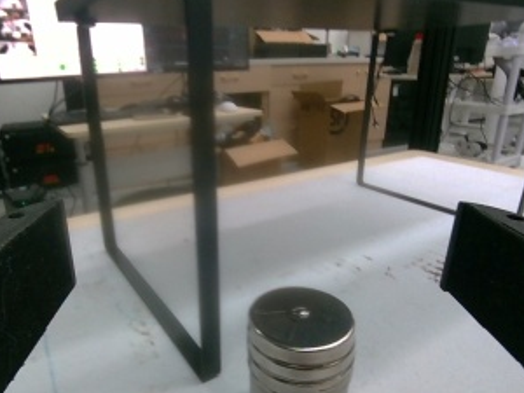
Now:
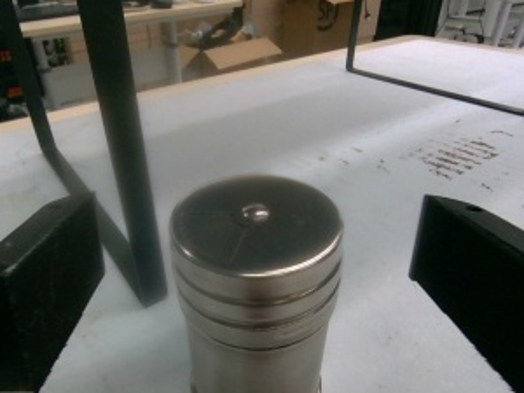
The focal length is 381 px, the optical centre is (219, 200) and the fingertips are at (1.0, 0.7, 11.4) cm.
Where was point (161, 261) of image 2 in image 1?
[220, 345]
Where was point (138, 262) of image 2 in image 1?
[204, 348]
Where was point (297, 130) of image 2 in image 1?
[317, 238]
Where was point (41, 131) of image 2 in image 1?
[106, 230]
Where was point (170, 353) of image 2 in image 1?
out of view
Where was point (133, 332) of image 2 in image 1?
out of view
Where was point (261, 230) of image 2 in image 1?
[305, 323]
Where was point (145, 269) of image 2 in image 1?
[208, 352]
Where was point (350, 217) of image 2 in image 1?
[362, 315]
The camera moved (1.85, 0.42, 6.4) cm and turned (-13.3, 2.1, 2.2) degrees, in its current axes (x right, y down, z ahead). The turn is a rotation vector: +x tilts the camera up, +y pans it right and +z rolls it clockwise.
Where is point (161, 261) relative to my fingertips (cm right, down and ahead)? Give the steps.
In image 1: (220, 345)
Lens distortion: small
With the camera's turn undone = (220, 345) rotated by (13.3, -2.1, -2.2) degrees = (210, 251)
Shift in x = 210 - 161 = 49 px
Pixels from centre = 210 - 219 = -9 px
Depth = (focal length * move right - pixels from centre * move ahead) / shift = (381 * 1.85 - (-9) * 6.4) / 49 = (704.85 - (-57.6)) / 49 = 762.45 / 49 = 15.6 cm
Right of the camera = (x - centre x) * depth / focal length = (161 - 219) * 15.6 / 381 = -2.4 cm
Down from the camera = (y - centre y) * depth / focal length = (261 - 200) * 15.6 / 381 = 2.5 cm
From the fingertips = (right, down, depth) - fingertips = (-2.4, 2.5, 15.6) - (1.0, 0.7, 11.4) = (-3.4, 1.8, 4.2) cm
Between the fingers? no
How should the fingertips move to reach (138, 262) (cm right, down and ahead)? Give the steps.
In image 1: (204, 348)
Lens distortion: small
With the camera's turn undone = (204, 348) rotated by (13.3, -2.1, -2.2) degrees = (195, 254)
Shift in x = 195 - 138 = 57 px
Pixels from centre = 195 - 219 = -24 px
Depth = (focal length * move right - pixels from centre * move ahead) / shift = (381 * 1.85 - (-24) * 6.4) / 57 = (704.85 - (-153.6)) / 57 = 858.45 / 57 = 15.1 cm
Right of the camera = (x - centre x) * depth / focal length = (138 - 219) * 15.1 / 381 = -3.2 cm
Down from the camera = (y - centre y) * depth / focal length = (262 - 200) * 15.1 / 381 = 2.5 cm
From the fingertips = (right, down, depth) - fingertips = (-3.2, 2.5, 15.1) - (1.0, 0.7, 11.4) = (-4.2, 1.8, 3.7) cm
Between the fingers? no
